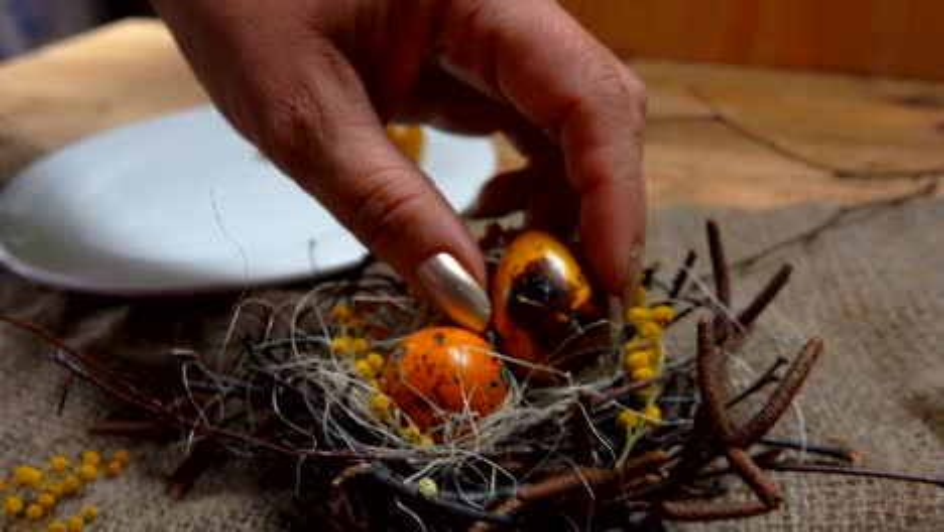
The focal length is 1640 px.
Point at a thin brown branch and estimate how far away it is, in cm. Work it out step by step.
Location: (832, 224)
Edges: (731, 264), (936, 184)
Size in the image = √((936 − 731)² + (264 − 184)²) = 220 px
Physical size ≈ 6.6 cm
Depth = focal length × physical size ÷ size in the image = 1640 × 6.6 ÷ 220 = 49.2 cm
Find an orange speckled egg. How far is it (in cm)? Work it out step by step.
Location: (541, 301)
Edges: (539, 379), (541, 232)
Size in the image = √((541 − 539)² + (379 − 232)²) = 147 px
Physical size ≈ 3.2 cm
Depth = focal length × physical size ÷ size in the image = 1640 × 3.2 ÷ 147 = 35.7 cm
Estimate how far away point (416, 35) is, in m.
0.41
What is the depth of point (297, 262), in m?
0.46
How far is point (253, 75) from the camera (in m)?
0.38
